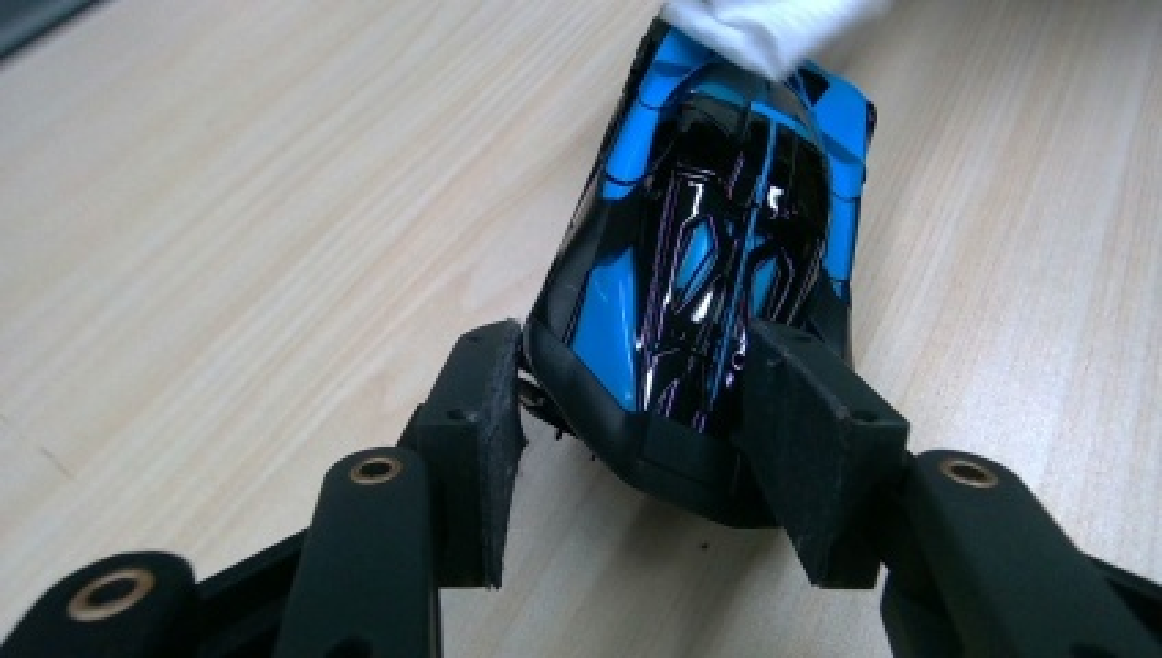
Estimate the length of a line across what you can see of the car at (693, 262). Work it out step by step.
Actual size ≈ 5.2 cm
Edge pixels: (576, 214), (847, 326)
Apparent size = √((847 - 576)² + (326 - 214)²) = 293 px
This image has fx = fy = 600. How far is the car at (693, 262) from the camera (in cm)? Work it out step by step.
Depth = focal length · actual size / apparent size = 600 · 5.2 / 293 = 10.6 cm
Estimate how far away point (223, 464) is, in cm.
16.2
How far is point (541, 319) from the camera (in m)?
0.100
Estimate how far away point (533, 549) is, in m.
0.134
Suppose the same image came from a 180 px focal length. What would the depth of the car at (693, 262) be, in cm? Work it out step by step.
Depth = focal length · actual size / apparent size = 180 · 5.2 / 293 = 3.2 cm
